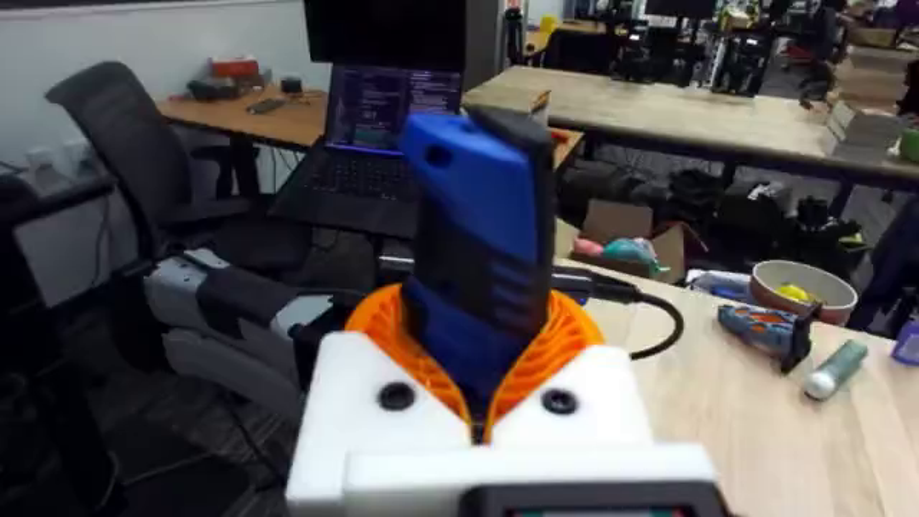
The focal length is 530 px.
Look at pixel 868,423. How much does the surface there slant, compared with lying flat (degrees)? 0
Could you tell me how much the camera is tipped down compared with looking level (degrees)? 28
